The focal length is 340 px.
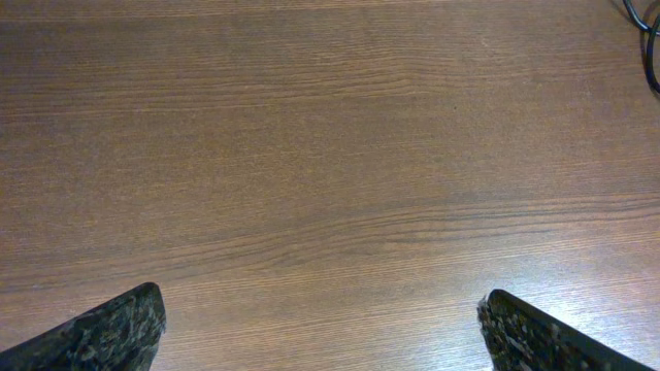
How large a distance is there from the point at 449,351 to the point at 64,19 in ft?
1.744

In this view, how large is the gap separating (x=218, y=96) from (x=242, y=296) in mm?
208

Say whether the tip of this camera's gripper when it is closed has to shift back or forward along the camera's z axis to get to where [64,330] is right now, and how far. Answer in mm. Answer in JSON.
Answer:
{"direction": "back", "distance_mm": 30}

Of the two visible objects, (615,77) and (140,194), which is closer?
(140,194)

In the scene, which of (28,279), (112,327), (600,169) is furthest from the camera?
(600,169)

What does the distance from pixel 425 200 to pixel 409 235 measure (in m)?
0.042

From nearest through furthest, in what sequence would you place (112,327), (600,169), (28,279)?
(112,327) < (28,279) < (600,169)

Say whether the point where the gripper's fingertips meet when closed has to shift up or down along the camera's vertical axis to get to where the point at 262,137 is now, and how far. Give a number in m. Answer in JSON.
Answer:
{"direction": "up", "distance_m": 0.085}

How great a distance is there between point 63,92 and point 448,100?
15.98 inches

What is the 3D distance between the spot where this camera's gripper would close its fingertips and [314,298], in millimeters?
261

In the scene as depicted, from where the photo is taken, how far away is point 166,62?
35.0 centimetres

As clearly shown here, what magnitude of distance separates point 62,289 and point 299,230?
23.6 cm

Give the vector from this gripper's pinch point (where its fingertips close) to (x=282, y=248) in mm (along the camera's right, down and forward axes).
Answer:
(-49, 31, 249)

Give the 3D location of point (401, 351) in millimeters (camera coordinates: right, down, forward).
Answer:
(74, 173, 347)

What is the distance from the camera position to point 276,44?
0.362 meters

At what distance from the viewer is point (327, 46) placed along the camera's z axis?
36.8cm

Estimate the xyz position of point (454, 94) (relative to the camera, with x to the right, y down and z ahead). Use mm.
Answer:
(140, -104, 377)

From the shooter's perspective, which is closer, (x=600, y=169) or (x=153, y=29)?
(x=153, y=29)

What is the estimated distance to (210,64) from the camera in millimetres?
354

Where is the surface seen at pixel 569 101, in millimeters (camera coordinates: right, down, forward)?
(281, -100, 390)

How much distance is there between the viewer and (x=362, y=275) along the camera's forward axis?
35.0 centimetres

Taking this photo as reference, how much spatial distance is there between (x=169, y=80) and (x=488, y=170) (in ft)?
1.174

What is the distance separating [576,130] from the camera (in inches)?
15.26

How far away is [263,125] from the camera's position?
353mm

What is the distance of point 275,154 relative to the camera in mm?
352

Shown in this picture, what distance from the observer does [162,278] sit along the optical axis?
1.085 ft

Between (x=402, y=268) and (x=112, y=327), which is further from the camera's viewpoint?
(x=402, y=268)
